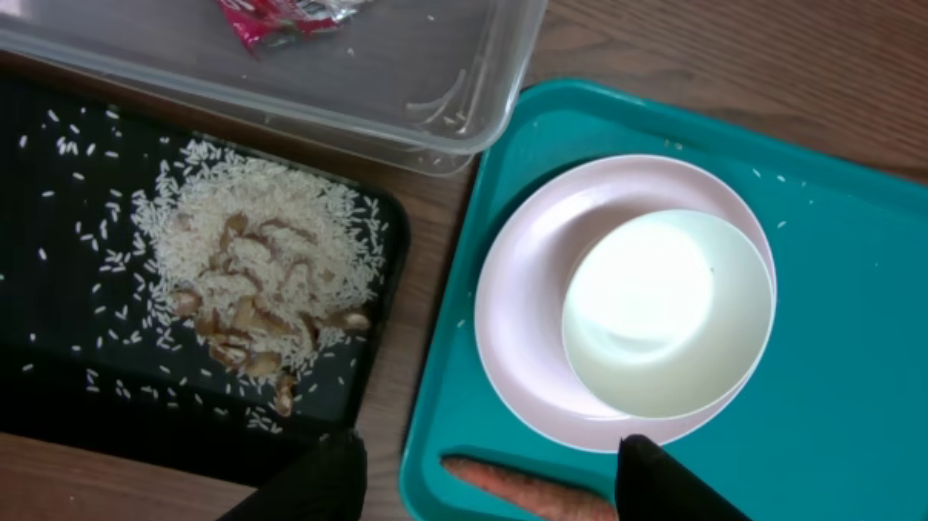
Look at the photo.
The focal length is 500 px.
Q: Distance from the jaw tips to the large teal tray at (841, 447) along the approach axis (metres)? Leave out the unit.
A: 0.198
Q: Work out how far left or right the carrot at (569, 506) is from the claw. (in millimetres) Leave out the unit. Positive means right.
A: +50
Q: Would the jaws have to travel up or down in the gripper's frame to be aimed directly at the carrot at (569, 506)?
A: down
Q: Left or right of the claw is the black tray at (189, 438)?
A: left
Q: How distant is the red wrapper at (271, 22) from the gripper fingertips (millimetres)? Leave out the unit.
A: 225
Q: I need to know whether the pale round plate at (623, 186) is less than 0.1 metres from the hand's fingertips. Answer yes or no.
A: No
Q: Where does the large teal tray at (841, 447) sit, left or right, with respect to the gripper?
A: right
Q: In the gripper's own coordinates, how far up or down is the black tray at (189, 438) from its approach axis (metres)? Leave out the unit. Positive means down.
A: +0.157
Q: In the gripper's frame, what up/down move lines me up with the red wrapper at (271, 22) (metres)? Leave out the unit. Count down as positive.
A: -0.078
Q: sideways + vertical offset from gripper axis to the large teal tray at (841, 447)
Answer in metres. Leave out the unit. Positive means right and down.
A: +0.253, +0.197
